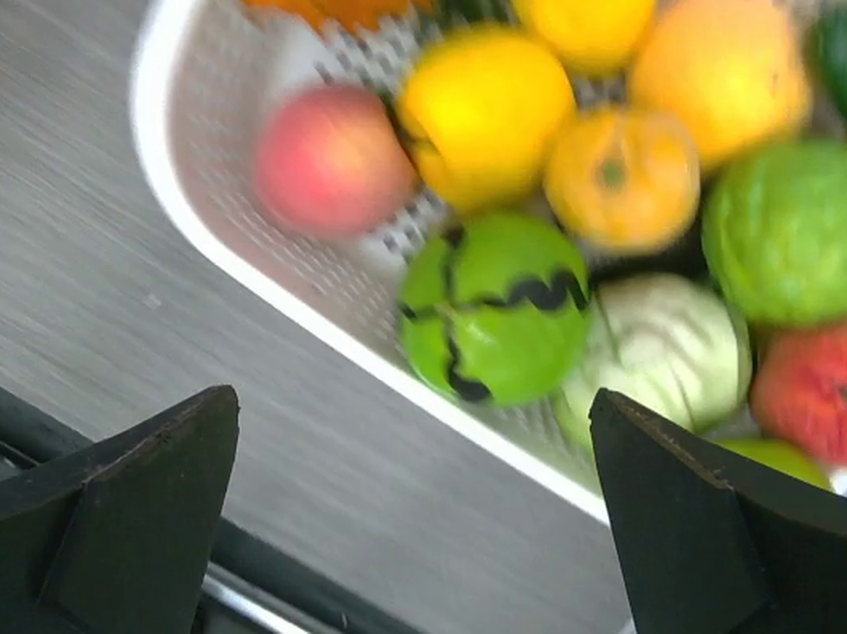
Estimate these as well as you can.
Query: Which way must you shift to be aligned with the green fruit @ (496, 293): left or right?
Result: Right.
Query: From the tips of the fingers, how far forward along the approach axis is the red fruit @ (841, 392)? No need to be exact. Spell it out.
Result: Fifty-six millimetres.
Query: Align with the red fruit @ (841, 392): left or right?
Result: Right.
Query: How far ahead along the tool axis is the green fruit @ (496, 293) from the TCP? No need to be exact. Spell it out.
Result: Seventy-two millimetres.
